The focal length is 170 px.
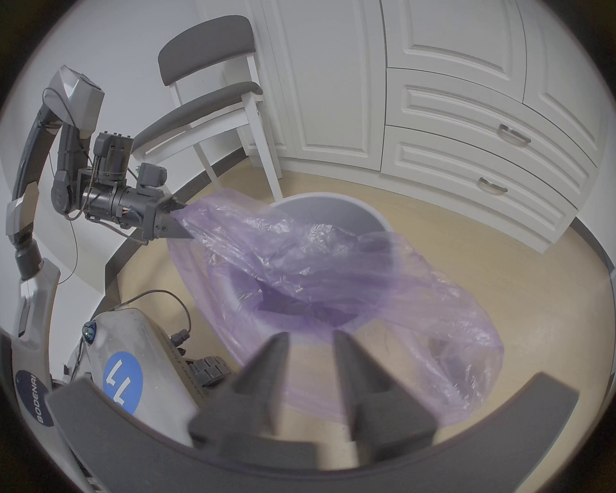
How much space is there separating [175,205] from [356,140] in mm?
595

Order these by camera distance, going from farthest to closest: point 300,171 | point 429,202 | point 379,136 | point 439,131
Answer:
point 300,171
point 429,202
point 379,136
point 439,131

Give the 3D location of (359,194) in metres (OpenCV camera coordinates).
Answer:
(0.209, -0.217, 0.643)

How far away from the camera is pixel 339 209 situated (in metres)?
0.27

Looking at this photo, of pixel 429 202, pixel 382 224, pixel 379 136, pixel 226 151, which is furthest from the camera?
pixel 226 151

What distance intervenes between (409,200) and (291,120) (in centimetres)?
58.3

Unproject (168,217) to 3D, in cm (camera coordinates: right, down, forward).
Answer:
(-16.6, -3.6, 16.0)

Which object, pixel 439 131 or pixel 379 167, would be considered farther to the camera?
pixel 379 167

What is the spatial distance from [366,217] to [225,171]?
3.709ft

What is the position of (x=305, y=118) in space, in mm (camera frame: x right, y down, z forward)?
(-11, -512, 563)

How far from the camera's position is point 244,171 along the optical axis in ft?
3.17

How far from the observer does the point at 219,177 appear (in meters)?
0.98

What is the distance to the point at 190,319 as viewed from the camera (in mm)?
407

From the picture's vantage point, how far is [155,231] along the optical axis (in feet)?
0.52

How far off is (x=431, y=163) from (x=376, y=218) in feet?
1.46

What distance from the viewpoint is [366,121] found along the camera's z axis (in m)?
0.46

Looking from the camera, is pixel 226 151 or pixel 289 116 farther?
pixel 226 151

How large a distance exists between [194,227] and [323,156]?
651 millimetres

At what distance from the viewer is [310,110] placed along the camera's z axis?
526mm

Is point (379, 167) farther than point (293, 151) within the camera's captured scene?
No

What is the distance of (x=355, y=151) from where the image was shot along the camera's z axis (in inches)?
22.51

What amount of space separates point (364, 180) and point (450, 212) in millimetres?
368

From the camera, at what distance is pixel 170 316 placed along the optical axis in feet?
1.36
